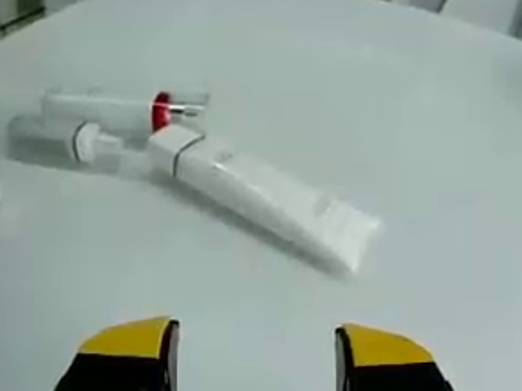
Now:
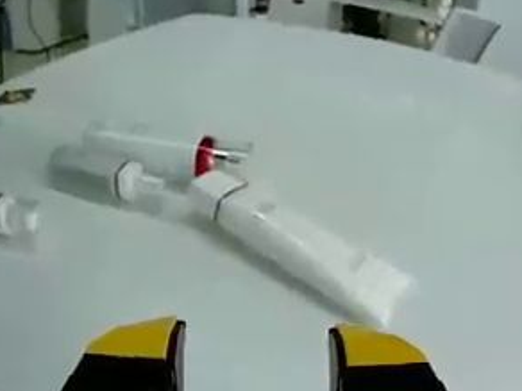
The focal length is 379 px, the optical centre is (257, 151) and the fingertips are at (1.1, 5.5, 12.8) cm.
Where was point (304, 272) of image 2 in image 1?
[265, 219]
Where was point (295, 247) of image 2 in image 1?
[256, 195]
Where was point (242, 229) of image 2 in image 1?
[201, 181]
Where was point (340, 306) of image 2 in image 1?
[305, 251]
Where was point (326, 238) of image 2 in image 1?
[287, 185]
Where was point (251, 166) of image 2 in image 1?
[208, 118]
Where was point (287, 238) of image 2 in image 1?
[248, 187]
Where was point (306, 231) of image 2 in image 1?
[266, 178]
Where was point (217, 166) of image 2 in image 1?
[174, 121]
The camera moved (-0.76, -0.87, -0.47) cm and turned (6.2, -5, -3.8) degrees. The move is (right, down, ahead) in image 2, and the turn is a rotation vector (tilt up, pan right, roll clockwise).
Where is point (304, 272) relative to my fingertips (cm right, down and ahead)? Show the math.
Same point in image 1: (265, 219)
Lens distortion: small
Without the rotation = (265, 219) rotated by (-6.2, 5, 3.8) degrees = (293, 264)
Shift in x = 293 - 304 = -11 px
Pixels from centre = 293 - 257 = 36 px
Depth = (focal length × move right - pixels from centre × move ahead) / shift = (379 × (-0.76) - 36 × (-0.47)) / (-11) = (-288.04 - (-16.92)) / (-11) = -271.12 / (-11) = 24.6 cm
Right of the camera ≈ 3.2 cm
Down from the camera ≈ 8.2 cm
Offset = (right, down, depth) - fingertips = (3.2, 8.2, 24.6) - (1.1, 5.5, 12.8) = (2.1, 2.7, 11.8) cm
Between the fingers? no
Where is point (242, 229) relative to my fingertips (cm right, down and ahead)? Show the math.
Same point in image 1: (201, 181)
Lens distortion: small
Without the rotation = (201, 181) rotated by (-6.2, 5, 3.8) degrees = (231, 220)
Shift in x = 231 - 242 = -11 px
Pixels from centre = 231 - 257 = -26 px
Depth = (focal length × move right - pixels from centre × move ahead) / shift = (379 × (-0.76) - (-26) × (-0.47)) / (-11) = (-288.04 - 12.22) / (-11) = -300.26 / (-11) = 27.3 cm
Right of the camera = (x - centre x) × depth / focal length = (242 - 257) × 27.3 / 379 = -1.1 cm
Down from the camera = (y - centre y) × depth / focal length = (229 - 151) × 27.3 / 379 = 5.6 cm
Offset = (right, down, depth) - fingertips = (-1.1, 5.6, 27.3) - (1.1, 5.5, 12.8) = (-2.2, 0.1, 14.5) cm
Between the fingers? no
